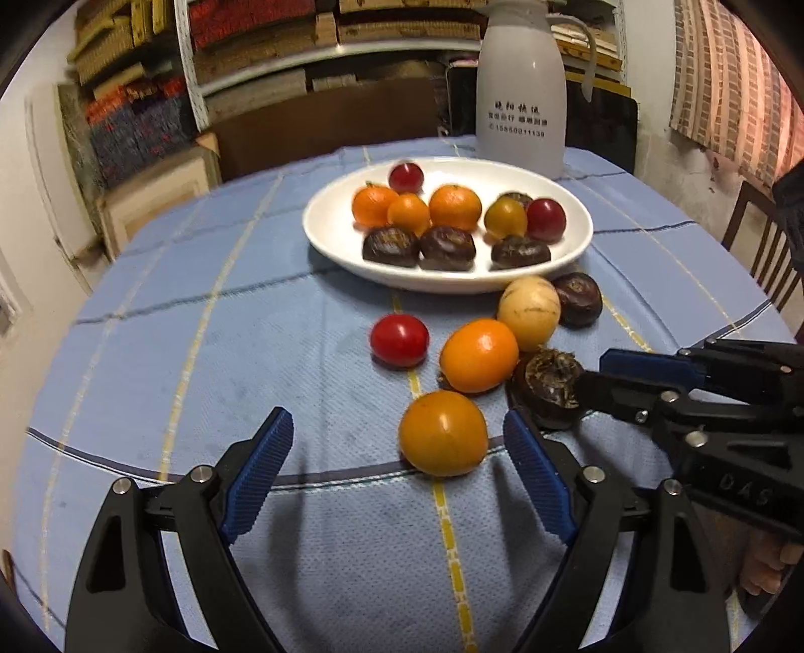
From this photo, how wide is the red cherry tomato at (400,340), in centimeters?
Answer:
Something like 3.2 cm.
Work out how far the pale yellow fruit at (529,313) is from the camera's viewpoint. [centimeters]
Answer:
14.8 cm from the camera.
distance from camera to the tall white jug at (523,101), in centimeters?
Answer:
Around 29.6 cm.
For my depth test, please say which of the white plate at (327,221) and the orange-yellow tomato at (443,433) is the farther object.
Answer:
The white plate is the more distant one.
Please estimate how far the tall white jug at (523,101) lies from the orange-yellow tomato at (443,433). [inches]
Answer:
Roughly 16.2 in in a straight line.
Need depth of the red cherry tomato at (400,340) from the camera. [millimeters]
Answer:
Estimated at 159 mm.
